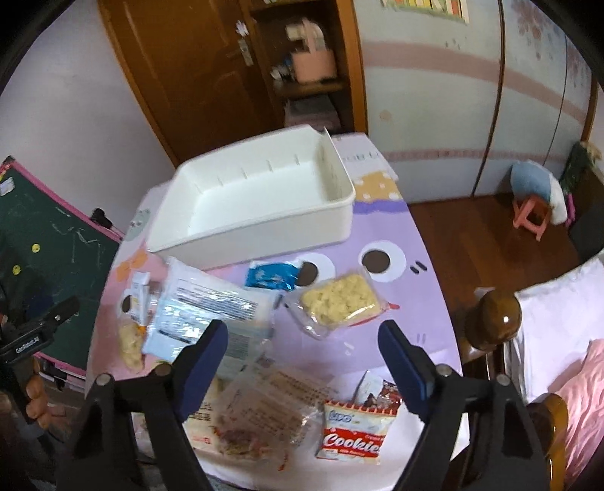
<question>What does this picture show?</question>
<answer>It shows a gripper over a colourful cartoon table with an empty white bin and several packaged items on it.</answer>
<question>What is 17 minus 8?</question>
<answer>17 minus 8 is 9.</answer>
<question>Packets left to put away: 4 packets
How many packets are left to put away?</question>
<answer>There are 4 packets left to put away.</answer>
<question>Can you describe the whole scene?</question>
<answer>A table with a cartoon-patterned top holds a white bin and a number of plastic packets, with dark gripper jaws in the foreground. Behind it are a brown door, open shelves and pale cabinet doors. A green board stands on the left, and part of a bed is visible on the right.</answer>
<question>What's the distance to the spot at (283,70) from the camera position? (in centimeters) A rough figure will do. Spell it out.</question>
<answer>Ninety-three centimetres</answer>
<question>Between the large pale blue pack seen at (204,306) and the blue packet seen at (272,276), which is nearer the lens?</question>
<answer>The large pale blue pack</answer>
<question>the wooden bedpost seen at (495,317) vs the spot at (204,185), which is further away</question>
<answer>The spot at (204,185)</answer>
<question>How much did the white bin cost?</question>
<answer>Can't tell from the photo.</answer>
